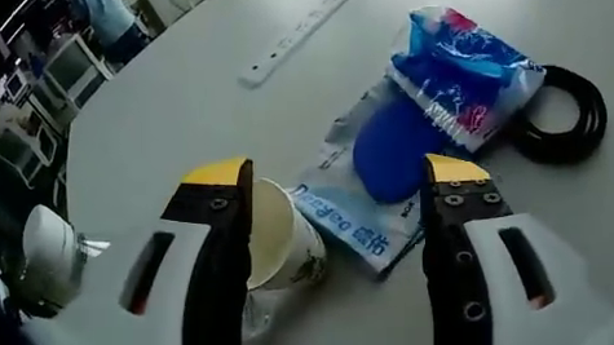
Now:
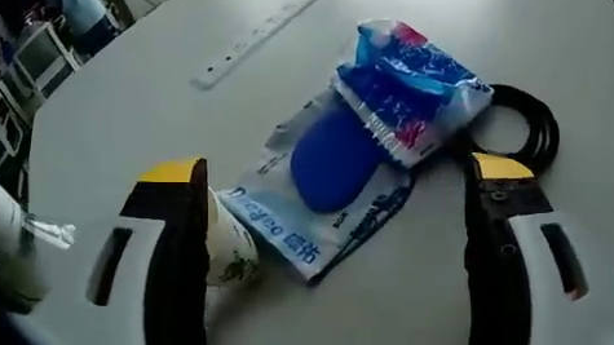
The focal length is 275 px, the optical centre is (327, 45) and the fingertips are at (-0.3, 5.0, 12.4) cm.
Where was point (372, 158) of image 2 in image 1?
[435, 144]
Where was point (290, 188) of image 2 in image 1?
[354, 181]
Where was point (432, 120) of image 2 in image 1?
[493, 103]
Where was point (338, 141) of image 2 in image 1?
[398, 130]
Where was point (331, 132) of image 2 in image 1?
[391, 122]
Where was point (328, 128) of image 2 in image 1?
[388, 118]
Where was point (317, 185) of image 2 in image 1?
[381, 176]
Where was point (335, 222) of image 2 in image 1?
[403, 212]
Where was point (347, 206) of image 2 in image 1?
[413, 194]
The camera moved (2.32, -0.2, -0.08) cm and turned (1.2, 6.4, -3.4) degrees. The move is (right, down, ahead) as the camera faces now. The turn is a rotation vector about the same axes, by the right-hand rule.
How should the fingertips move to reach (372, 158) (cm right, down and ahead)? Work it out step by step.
Match in image 1: (435, 144)
Lens distortion: too large to triangulate
Depth ≈ 21.3 cm
Right of the camera ≈ 3.8 cm
Down from the camera ≈ 9.4 cm
From the fingertips = (right, down, depth) − fingertips = (3.8, 9.4, 21.3) − (-0.3, 5.0, 12.4) = (4.1, 4.4, 8.9) cm
Between the fingers? no
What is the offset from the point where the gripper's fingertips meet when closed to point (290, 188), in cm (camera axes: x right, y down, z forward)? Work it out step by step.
Match in image 1: (354, 181)
Lens distortion: too large to triangulate
Depth ≈ 20.5 cm
Right of the camera ≈ -3.1 cm
Down from the camera ≈ 11.9 cm
From the fingertips = (right, down, depth) − fingertips = (-3.1, 11.9, 20.5) − (-0.3, 5.0, 12.4) = (-2.8, 6.9, 8.1) cm
Between the fingers? no
